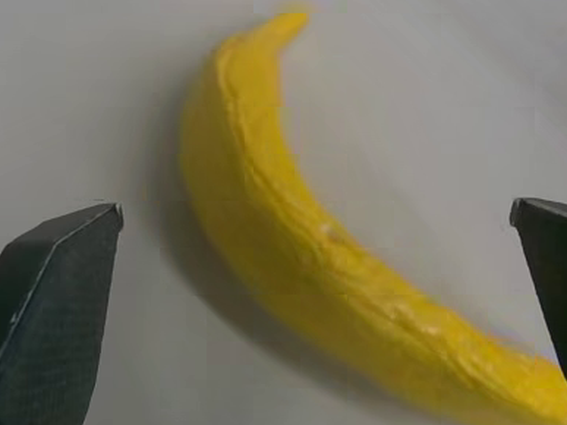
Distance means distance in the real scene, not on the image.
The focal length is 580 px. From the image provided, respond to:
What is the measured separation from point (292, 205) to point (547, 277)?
48mm

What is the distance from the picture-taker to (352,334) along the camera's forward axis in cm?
12.2

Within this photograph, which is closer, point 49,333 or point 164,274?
point 49,333

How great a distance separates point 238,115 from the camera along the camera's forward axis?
0.121 metres

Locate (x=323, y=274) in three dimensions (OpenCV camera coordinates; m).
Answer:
(0.008, 0.012, 0.117)

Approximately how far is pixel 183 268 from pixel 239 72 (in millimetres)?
45

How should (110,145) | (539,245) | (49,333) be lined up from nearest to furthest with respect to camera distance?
(49,333) < (539,245) < (110,145)

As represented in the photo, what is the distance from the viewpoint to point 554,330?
3.57 inches

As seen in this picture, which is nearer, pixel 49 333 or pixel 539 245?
pixel 49 333

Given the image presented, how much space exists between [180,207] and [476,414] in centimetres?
7.8

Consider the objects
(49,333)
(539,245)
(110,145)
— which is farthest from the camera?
(110,145)

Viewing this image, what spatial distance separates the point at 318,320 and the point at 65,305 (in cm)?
6.3

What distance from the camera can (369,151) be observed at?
16.2 cm

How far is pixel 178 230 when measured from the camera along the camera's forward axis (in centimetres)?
12.9

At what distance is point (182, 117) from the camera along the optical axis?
138 mm

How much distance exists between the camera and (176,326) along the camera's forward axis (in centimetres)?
12.1

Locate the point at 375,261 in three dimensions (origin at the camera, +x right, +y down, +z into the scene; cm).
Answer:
(1.9, 1.0, 12.2)

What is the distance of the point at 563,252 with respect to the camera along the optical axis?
0.087 m

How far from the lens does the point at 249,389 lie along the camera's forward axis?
0.400 ft

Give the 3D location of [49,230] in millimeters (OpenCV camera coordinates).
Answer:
(-32, 2, 76)

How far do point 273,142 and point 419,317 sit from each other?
4.7 centimetres

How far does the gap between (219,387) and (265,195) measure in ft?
0.132
